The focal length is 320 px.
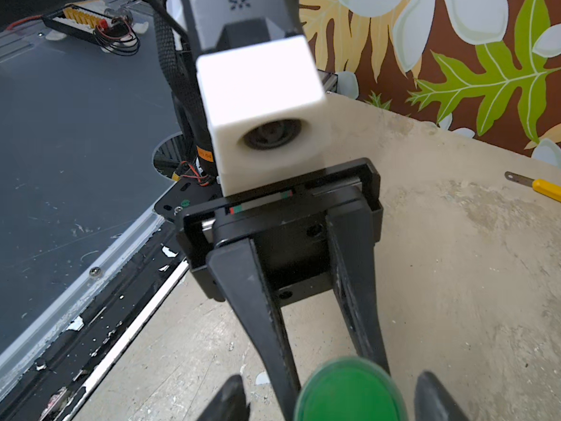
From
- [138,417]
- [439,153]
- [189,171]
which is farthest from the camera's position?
[439,153]

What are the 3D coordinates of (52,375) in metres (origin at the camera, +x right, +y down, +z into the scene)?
(-0.195, 0.135, 0.314)

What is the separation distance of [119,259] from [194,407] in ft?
0.570

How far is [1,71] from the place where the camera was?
609 millimetres

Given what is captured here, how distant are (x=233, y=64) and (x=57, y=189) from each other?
443 millimetres

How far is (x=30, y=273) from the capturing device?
1.227ft

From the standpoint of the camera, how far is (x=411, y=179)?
445mm

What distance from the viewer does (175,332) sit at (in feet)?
1.081

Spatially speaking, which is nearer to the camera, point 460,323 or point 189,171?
point 460,323

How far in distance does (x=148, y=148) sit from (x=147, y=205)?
0.100 meters

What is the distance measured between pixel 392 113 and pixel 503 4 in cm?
21.0

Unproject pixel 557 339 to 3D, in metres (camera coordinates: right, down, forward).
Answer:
(0.295, 0.129, 0.298)

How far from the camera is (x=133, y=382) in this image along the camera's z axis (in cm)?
30.5

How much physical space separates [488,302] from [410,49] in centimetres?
39.4

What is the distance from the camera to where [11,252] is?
0.390 metres

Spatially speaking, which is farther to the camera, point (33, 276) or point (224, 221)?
point (33, 276)

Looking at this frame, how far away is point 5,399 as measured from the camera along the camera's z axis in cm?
30.5

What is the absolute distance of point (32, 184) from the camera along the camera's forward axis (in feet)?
1.475

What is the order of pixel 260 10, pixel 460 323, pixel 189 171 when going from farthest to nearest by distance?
pixel 189 171 → pixel 460 323 → pixel 260 10

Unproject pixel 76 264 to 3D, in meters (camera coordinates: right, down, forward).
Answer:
(-0.212, 0.053, 0.378)

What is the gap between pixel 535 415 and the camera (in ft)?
0.855

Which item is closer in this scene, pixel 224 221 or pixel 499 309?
pixel 224 221

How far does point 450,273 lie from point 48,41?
79.7 centimetres
